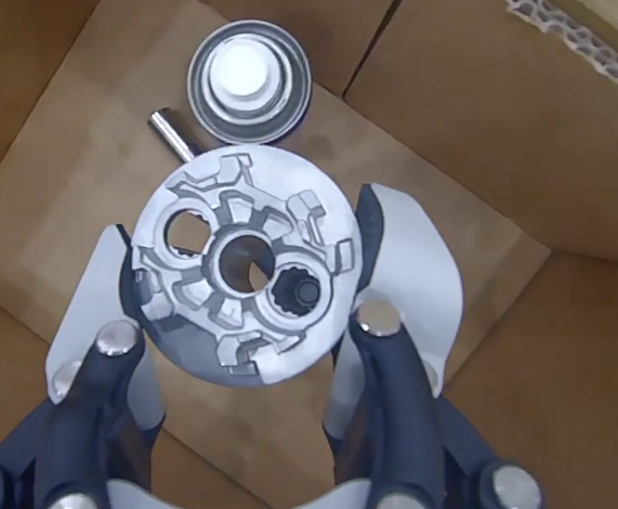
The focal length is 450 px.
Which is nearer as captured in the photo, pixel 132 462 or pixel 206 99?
pixel 132 462

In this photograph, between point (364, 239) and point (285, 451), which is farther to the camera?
point (285, 451)

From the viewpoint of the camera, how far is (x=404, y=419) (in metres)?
0.08

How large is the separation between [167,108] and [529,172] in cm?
17.9

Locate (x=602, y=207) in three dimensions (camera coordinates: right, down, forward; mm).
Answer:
(106, -16, 168)

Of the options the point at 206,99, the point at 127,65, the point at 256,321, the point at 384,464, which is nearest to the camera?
the point at 384,464

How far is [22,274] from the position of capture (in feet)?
0.84

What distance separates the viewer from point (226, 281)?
0.346 feet

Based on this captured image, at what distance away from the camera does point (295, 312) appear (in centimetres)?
10.6

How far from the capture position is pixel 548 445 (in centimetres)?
19.3

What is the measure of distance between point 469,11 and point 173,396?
0.828 ft

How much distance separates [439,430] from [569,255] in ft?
0.68

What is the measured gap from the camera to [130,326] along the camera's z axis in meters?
0.09

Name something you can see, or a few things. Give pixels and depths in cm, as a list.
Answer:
- short metal rod [171,134]: 23.3 cm
- silver can [249,81]: 13.5 cm

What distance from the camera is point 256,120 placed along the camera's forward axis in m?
0.15

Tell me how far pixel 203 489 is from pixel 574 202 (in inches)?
9.41

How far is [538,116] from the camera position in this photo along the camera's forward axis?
0.14 meters

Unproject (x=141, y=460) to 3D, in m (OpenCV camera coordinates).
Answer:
(-0.031, 0.039, 0.085)
